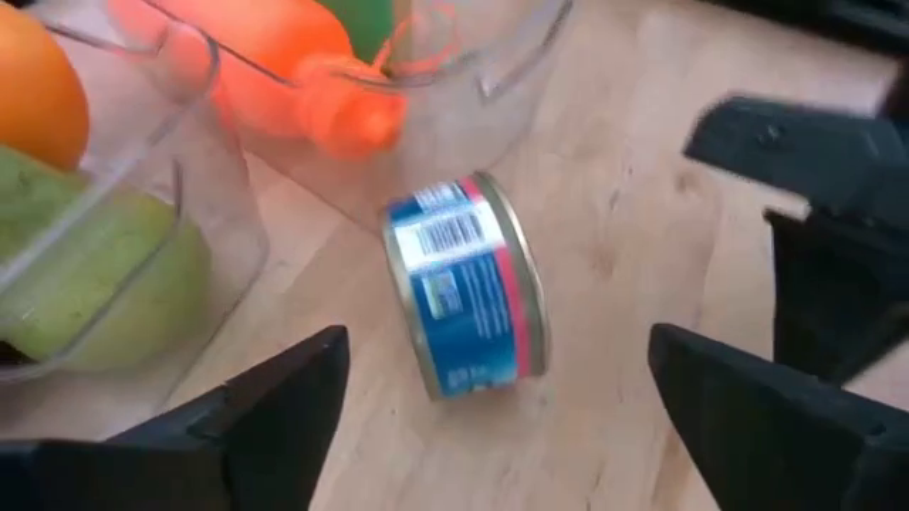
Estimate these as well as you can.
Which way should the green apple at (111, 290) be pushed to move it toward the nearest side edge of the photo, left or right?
Left.

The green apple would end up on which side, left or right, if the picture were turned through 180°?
Right.

